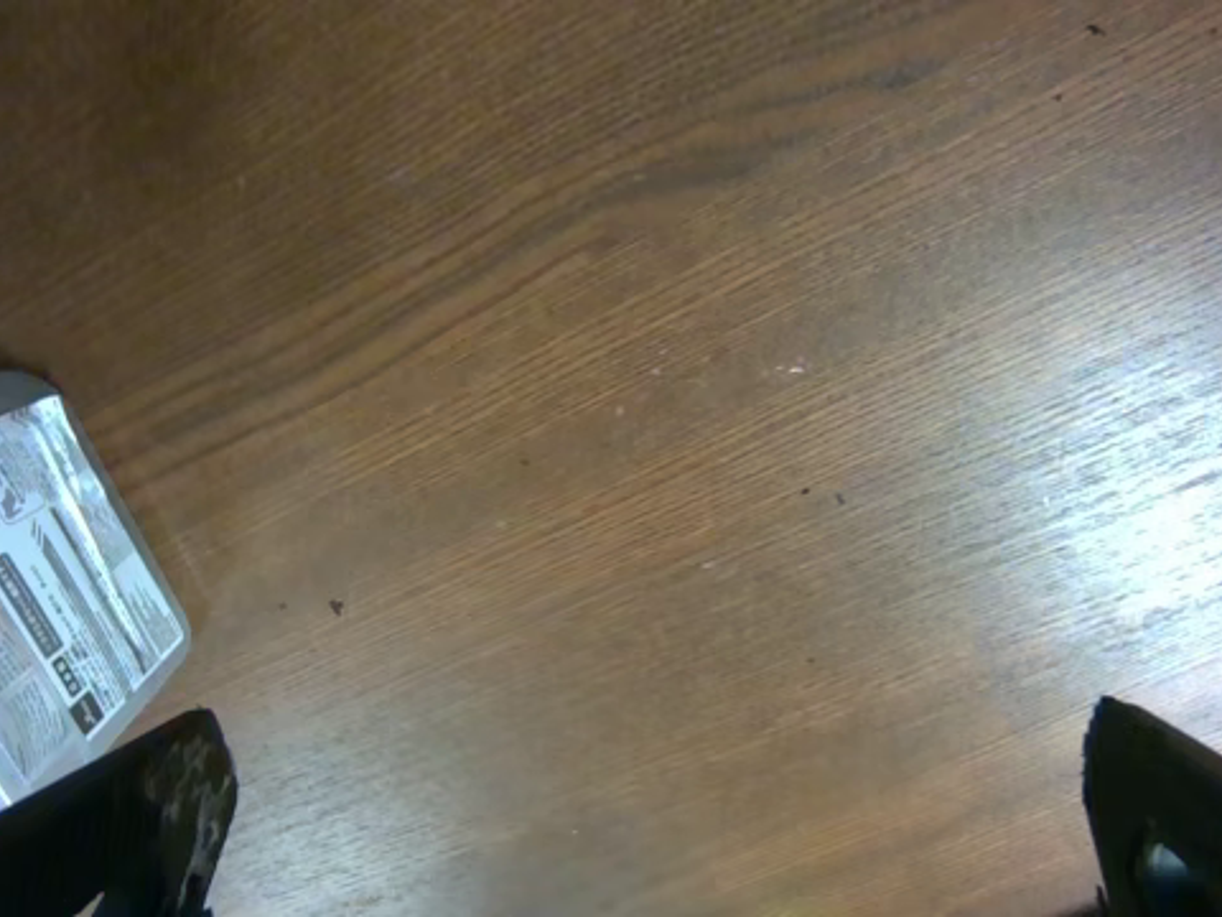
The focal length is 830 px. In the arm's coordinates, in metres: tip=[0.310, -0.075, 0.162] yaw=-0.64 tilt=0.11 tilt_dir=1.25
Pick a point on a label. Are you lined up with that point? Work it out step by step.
Label: at (14, 482)
Where the gripper would land: (648, 390)
Offset right in the picture ≈ -0.179 m
Offset up in the picture ≈ -0.019 m
Picture right, in the arm's axes = (cos(yaw), sin(yaw)) = (cos(-0.64), sin(-0.64)) = (0.802, -0.597)
Picture up, in the arm's axes = (-sin(yaw), cos(yaw)) = (0.597, 0.802)
Move = offset right * picture right + offset up * picture up = -0.179 * (0.802, -0.597) + (-0.019) * (0.597, 0.802) = (-0.155, 0.092) m
New position = tip + move = (0.310, -0.075) + (-0.155, 0.092) = (0.155, 0.017) m
Length of the move = sqrt((-0.155)^2 + 0.092^2) = 0.180 m
Lined up (within 0.02 m)? 0.180 >= 0.02, so no
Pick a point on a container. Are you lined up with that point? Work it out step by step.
Container: at (3, 622)
Where the gripper would land: (648, 390)
Offset right in the picture ≈ -0.164 m
Offset up in the picture ≈ -0.045 m
Picture right, in the arm's axes = (cos(yaw), sin(yaw)) = (cos(-0.64), sin(-0.64)) = (0.802, -0.597)
Picture up, in the arm's axes = (-sin(yaw), cos(yaw)) = (0.597, 0.802)
Move = offset right * picture right + offset up * picture up = -0.164 * (0.802, -0.597) + (-0.045) * (0.597, 0.802) = (-0.158, 0.062) m
New position = tip + move = (0.310, -0.075) + (-0.158, 0.062) = (0.152, -0.013) m
Length of the move = sqrt((-0.158)^2 + 0.062^2) = 0.170 m
Lined up (within 0.02 m)? 0.170 >= 0.02, so no
